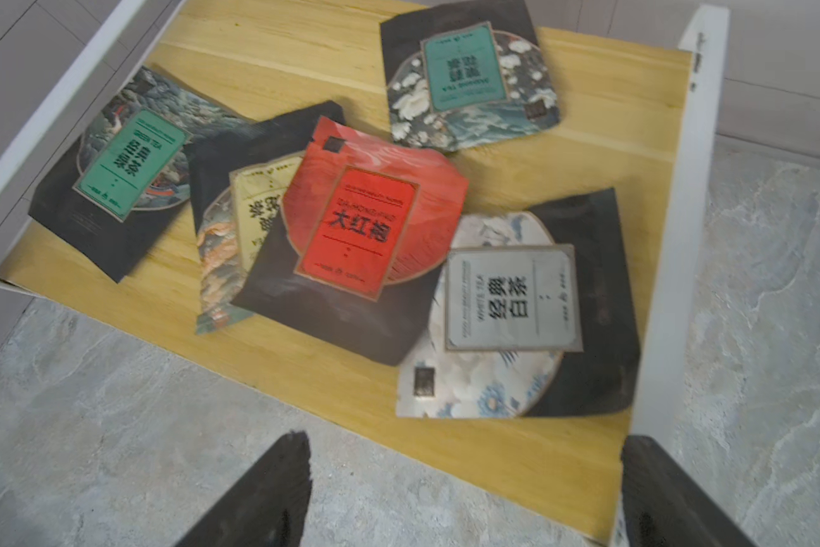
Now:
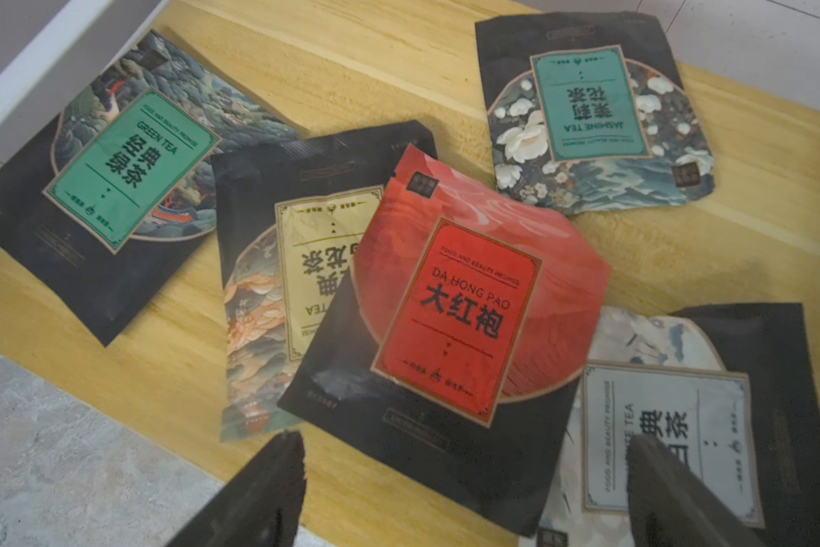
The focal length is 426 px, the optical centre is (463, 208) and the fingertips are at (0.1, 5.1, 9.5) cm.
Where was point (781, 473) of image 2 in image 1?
[598, 312]
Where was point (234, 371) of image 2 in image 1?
[204, 290]
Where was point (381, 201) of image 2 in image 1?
[303, 160]
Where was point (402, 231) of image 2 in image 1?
[317, 178]
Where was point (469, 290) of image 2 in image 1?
[365, 211]
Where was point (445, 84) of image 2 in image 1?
[356, 72]
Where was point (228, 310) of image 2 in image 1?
[199, 250]
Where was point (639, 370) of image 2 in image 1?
[488, 250]
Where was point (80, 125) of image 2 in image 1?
[95, 139]
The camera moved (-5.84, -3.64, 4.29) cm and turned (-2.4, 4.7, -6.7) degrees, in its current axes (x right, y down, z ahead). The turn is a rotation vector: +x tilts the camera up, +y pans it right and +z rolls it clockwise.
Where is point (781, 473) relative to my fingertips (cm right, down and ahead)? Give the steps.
Match in image 1: (598, 312)
Lens distortion: small
Corrected for the turn = (598, 312) rotated by (2.4, -4.7, 6.7) degrees = (548, 304)
Parallax in x = 548 - 781 = -233 px
Pixels from centre = 548 - 463 = 85 px
Depth = (focal length * move right - pixels from centre * move ahead) / parallax = (426 * (-5.84) - 85 * 4.29) / (-233) = (-2487.84 - 364.65) / (-233) = -2852.49 / (-233) = 12.2 cm
Right of the camera ~ 9.2 cm
Down from the camera ~ 7.0 cm
Offset = (right, down, depth) - fingertips = (9.2, 7.0, 12.2) - (0.1, 5.1, 9.5) = (9.1, 1.9, 2.7) cm
Would the fingertips close on that exact spot? no
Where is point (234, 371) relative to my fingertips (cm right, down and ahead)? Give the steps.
Match in image 1: (204, 290)
Lens distortion: small
Corrected for the turn = (204, 290) rotated by (2.4, -4.7, 6.7) degrees = (148, 241)
Parallax in y = 241 - 371 = -130 px
Pixels from centre = 241 - 208 = 33 px
Depth = (focal length * move down - pixels from centre * move ahead) / parallax = (426 * (-3.64) - 33 * 4.29) / (-130) = (-1550.64 - 141.57) / (-130) = -1692.21 / (-130) = 13.0 cm
Right of the camera ~ -7.0 cm
Down from the camera ~ 4.6 cm
Offset = (right, down, depth) - fingertips = (-7.0, 4.6, 13.0) - (0.1, 5.1, 9.5) = (-7.1, -0.5, 3.5) cm
Would the fingertips close on that exact spot? no
